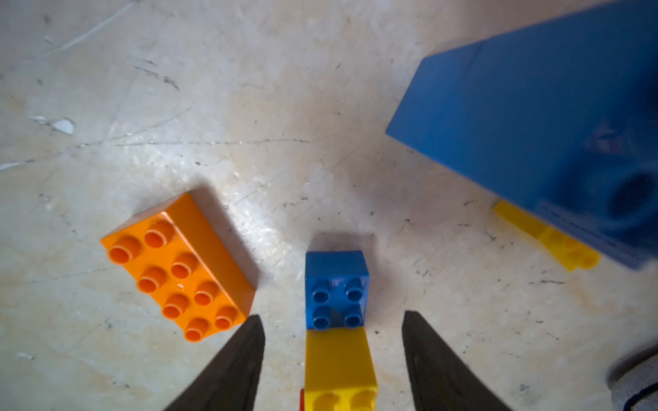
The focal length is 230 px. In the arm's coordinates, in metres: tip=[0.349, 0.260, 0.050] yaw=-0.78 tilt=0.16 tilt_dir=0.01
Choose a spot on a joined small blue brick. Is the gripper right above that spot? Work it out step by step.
Joined small blue brick: pixel (336, 288)
Going straight down, the gripper lands at: (328, 298)
Offset right in the image ≈ 0.004 m
Offset up in the image ≈ 0.004 m
Image right, in the arm's axes = (cos(yaw), sin(yaw)) = (cos(-0.78), sin(-0.78)) = (0.711, -0.703)
Image up, in the arm's axes = (-sin(yaw), cos(yaw)) = (0.703, 0.711)
Move = offset right * image right + offset up * image up = 0.004 * (0.711, -0.703) + 0.004 * (0.703, 0.711) = (0.006, 0.000) m
New position = tip + move = (0.349, 0.260) + (0.006, 0.000) = (0.355, 0.260) m
Distance to move = sqrt(0.006^2 + 0.000^2) = 0.006 m
Lined up (within 0.02 m)? 0.006 < 0.02, so yes
